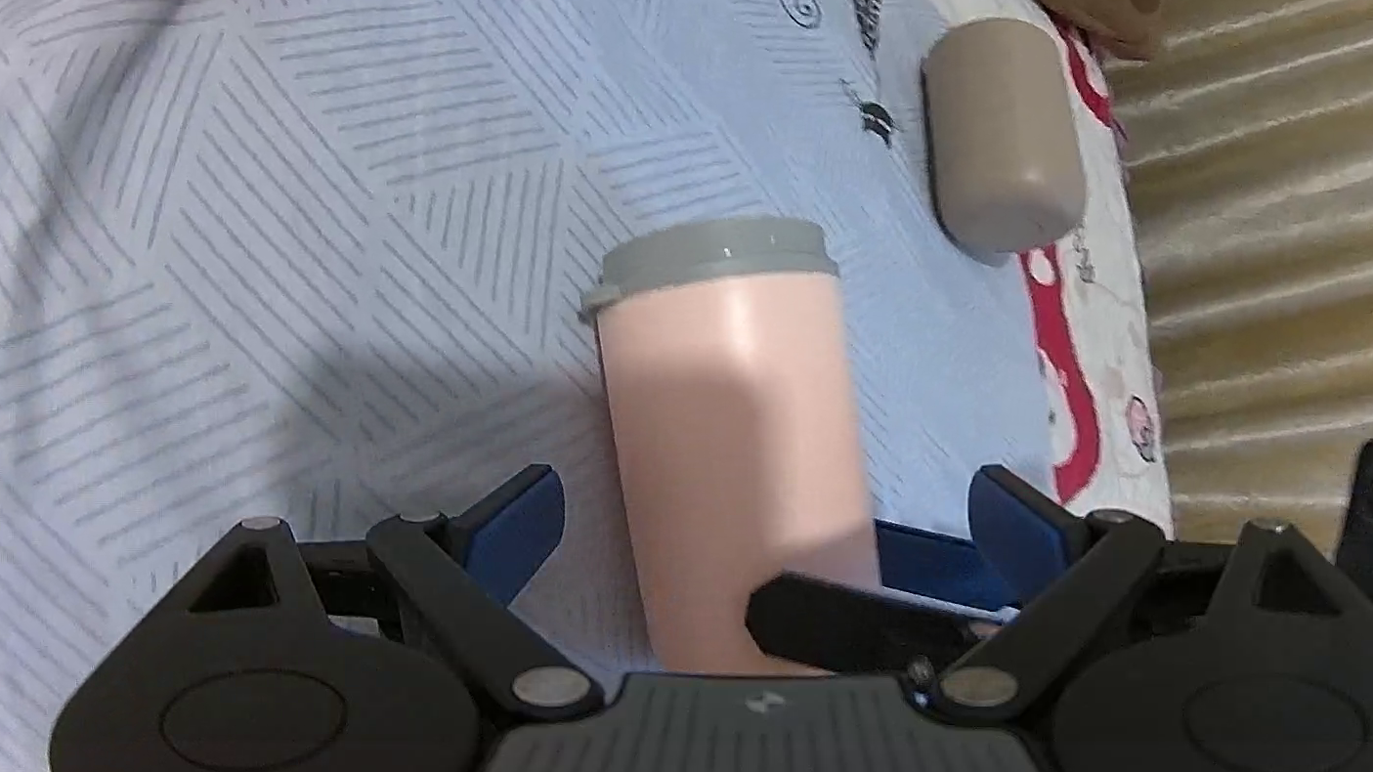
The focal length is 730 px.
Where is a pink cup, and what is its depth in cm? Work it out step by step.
Location: (721, 321)
Edge pixels: (619, 466), (858, 429)
Span in pixels = √((858 − 619)² + (466 − 429)²) = 242 px
Physical span ≈ 5.6 cm
Distance from the camera = focal length × physical span / span in pixels = 730 × 5.6 / 242 = 16.9 cm
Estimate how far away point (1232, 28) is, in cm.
98.1
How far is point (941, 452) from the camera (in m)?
0.316
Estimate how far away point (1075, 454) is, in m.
0.497
